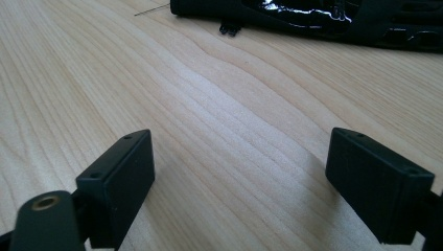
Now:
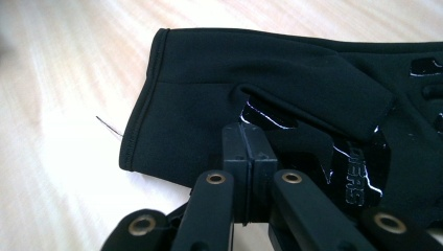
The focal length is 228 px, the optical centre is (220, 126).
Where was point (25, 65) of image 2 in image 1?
out of view
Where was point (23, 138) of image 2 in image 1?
out of view
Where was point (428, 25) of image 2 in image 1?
out of view
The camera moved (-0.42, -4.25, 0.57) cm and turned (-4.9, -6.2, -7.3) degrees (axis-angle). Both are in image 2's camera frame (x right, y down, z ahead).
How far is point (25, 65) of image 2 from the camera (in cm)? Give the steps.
Same point in image 1: out of view, so can't triangulate
Depth ≈ 14.5 cm
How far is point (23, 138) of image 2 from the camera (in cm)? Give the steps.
Same point in image 1: out of view, so can't triangulate
Depth ≈ 12.3 cm
